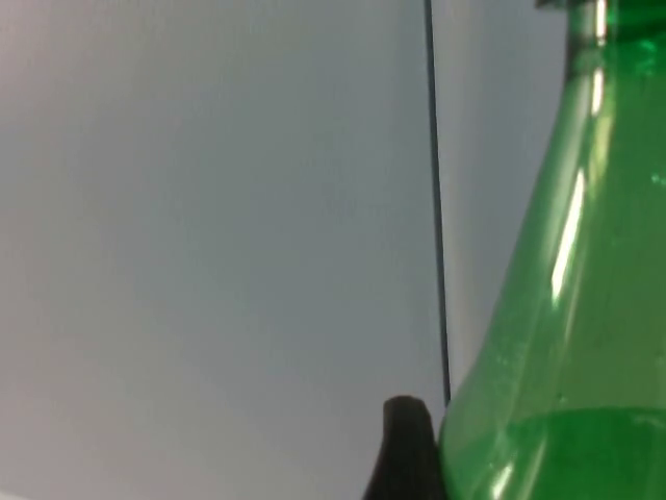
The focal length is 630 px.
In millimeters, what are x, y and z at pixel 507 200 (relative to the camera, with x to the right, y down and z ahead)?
(69, -27, 251)

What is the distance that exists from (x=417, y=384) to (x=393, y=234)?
7.2cm

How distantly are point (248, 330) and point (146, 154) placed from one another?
0.10 metres

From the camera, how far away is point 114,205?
1.133ft

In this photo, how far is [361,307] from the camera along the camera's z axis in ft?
0.97

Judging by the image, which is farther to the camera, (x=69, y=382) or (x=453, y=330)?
(x=69, y=382)

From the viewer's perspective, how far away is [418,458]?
89 mm

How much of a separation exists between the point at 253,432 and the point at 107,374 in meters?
0.10

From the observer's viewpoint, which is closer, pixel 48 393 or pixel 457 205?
pixel 457 205

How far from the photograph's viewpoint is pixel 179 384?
14.38 inches

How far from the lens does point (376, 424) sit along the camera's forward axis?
1.026 ft

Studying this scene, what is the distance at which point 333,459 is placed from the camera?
331 mm

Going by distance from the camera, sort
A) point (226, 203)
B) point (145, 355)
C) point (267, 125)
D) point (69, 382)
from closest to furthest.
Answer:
point (267, 125), point (226, 203), point (145, 355), point (69, 382)

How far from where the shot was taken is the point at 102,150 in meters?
0.34

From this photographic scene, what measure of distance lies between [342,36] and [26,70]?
0.615ft

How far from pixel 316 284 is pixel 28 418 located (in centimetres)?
26.1

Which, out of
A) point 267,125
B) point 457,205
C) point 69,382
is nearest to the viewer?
point 457,205

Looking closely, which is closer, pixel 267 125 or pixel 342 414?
pixel 267 125

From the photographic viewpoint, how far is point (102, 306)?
0.37m

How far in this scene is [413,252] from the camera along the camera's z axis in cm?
27.6

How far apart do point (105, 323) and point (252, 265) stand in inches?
4.59

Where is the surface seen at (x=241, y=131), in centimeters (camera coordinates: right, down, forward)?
(-4.2, -6.4, 29.7)

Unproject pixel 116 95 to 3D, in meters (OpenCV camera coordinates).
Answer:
(-0.109, -0.087, 0.323)
